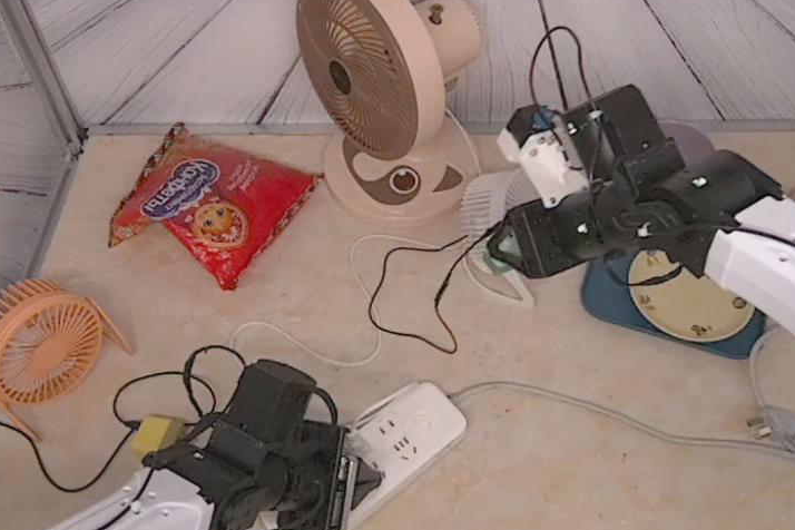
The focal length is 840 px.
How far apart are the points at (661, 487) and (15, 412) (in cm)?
71.6
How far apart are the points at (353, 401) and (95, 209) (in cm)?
46.5
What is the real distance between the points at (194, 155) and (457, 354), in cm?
44.6
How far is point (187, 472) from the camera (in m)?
0.636
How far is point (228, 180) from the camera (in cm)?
109.5
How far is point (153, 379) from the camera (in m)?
0.979
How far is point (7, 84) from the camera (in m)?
1.112
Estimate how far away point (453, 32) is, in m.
1.058
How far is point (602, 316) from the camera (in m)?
1.012
